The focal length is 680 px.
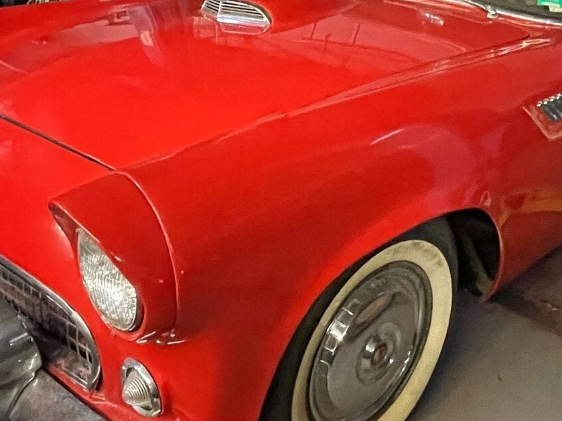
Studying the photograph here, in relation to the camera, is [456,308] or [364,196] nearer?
[364,196]

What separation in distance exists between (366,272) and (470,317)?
1108mm

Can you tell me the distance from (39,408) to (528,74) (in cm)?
148

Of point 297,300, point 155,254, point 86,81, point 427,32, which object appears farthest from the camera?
point 427,32

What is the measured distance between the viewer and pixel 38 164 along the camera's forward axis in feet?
4.77

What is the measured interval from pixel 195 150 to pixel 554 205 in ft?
4.09

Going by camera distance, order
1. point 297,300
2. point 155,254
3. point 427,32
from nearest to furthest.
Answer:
point 155,254
point 297,300
point 427,32

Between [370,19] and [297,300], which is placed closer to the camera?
[297,300]

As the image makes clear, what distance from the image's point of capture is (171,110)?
1548 millimetres

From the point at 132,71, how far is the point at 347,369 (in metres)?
0.93

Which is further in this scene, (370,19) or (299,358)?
(370,19)

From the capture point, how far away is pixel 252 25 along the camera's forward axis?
7.06ft

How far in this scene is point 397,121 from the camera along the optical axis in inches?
59.8

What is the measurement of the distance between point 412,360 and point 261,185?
0.89 meters

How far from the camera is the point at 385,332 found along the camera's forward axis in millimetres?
1720

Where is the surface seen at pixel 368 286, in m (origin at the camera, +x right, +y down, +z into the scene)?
(0.20, 0.18, 1.59)

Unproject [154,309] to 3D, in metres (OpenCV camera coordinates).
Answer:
(-0.20, 0.16, 1.12)

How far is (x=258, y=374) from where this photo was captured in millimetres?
1343

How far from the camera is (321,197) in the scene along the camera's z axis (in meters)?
1.33

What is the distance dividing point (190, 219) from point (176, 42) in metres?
1.01

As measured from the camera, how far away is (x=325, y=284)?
1.37 m

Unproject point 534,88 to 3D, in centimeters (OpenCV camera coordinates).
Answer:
(70, -34, 184)

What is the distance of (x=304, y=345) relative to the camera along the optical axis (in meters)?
1.44
